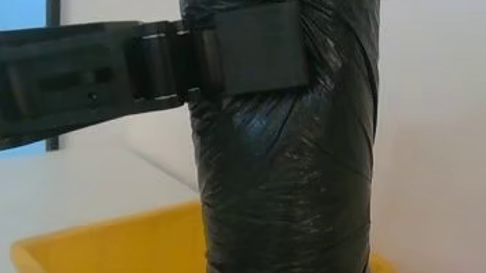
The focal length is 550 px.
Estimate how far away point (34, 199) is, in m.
0.59
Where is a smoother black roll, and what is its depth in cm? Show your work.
Location: (286, 158)
Endpoints: (200, 178), (371, 174)
Size in the image = sqrt((371 - 200)^2 + (178 - 174)^2) = 171 px
Actual size ≈ 4.1 cm
Depth = focal length * actual size / size in the image = 550 * 4.1 / 171 = 13.2 cm
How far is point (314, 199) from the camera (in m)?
0.12
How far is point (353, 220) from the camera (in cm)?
13.2
